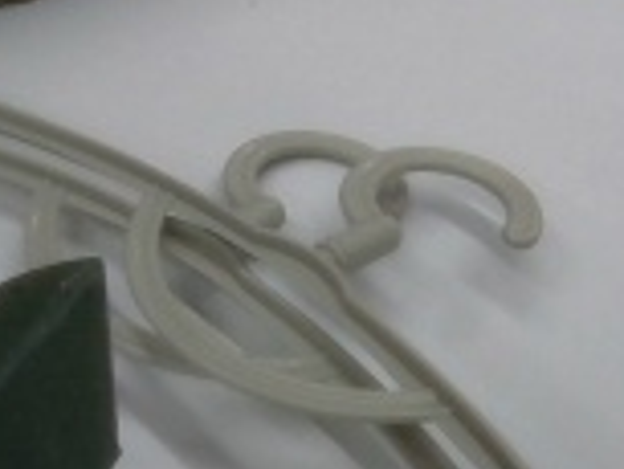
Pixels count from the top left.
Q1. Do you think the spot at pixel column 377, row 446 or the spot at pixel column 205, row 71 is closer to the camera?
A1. Pretty sure it's the spot at pixel column 377, row 446.

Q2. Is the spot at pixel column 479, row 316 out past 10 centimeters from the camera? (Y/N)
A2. Y

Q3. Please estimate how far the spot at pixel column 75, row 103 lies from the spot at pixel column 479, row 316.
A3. approx 18 centimeters

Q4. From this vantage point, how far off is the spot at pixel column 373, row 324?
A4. Close to 24 centimeters.

